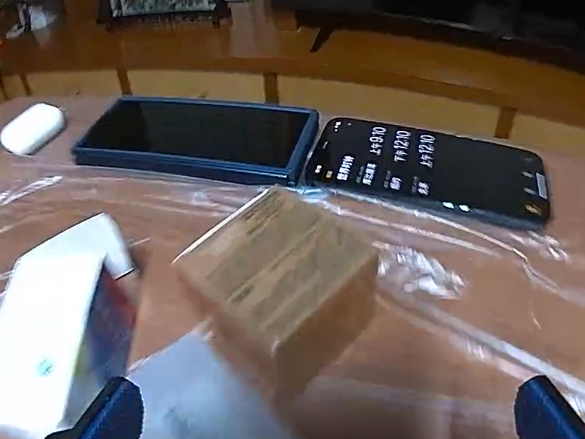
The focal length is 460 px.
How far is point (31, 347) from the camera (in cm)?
14.3
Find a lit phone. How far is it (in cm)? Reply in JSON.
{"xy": [429, 175], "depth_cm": 25.8}
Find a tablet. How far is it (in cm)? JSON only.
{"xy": [199, 138], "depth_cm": 27.1}
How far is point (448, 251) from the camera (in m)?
0.229
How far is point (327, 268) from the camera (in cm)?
16.5
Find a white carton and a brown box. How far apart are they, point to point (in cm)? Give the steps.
White carton: at (46, 331), depth ≈ 14.8 cm
Brown box: at (280, 286), depth ≈ 16.0 cm
Gap in the image plane ≈ 9.2 cm
Depth gap = 16.0 − 14.8 = 1.2 cm
Distance = √(gap in the image plane² + depth gap²) = √(9.2² + 1.2²) = 9.3 cm
